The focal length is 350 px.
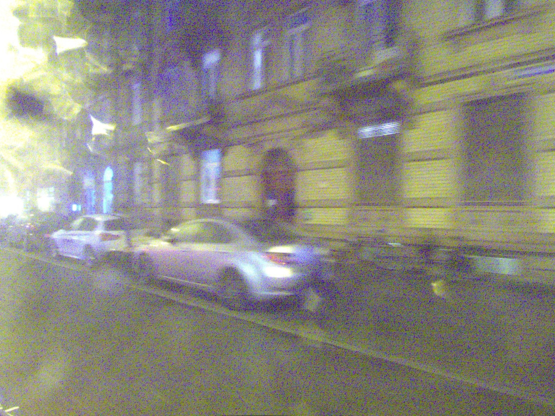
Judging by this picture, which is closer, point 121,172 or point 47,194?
point 121,172

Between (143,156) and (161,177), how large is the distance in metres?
1.94

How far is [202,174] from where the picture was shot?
528 inches

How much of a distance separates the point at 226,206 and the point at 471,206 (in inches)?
296

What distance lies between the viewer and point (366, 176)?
9.24 metres

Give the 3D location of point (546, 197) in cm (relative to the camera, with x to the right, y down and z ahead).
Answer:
(506, -19, 683)

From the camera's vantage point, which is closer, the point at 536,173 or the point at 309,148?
the point at 536,173

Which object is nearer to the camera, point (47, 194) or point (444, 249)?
point (444, 249)

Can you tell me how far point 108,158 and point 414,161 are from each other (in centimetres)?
1528

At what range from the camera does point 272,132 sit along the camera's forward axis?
10963mm

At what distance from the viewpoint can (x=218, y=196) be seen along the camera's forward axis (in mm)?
13085

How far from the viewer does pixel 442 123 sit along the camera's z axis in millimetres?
7944

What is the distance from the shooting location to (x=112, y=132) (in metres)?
17.4

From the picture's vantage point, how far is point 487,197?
7.56 meters

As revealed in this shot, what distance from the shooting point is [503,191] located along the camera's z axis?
24.3 ft

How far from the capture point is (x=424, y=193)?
323 inches

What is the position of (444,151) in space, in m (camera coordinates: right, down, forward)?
(3.69, -1.23, 7.90)

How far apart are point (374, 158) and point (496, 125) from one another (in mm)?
2631

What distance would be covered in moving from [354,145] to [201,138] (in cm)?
640

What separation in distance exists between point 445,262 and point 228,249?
5052mm

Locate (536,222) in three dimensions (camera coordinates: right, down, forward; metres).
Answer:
(4.96, 0.27, 6.95)

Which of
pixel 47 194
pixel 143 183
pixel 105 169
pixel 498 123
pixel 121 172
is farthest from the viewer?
pixel 47 194

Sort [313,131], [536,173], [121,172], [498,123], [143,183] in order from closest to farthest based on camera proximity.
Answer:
[536,173]
[498,123]
[313,131]
[143,183]
[121,172]
